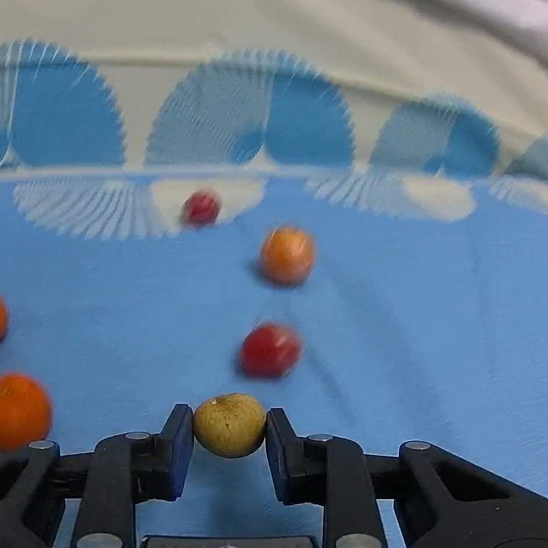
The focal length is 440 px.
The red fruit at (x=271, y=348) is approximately 3.1 cm in width.
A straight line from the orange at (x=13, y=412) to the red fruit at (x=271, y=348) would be 12.7 cm long.
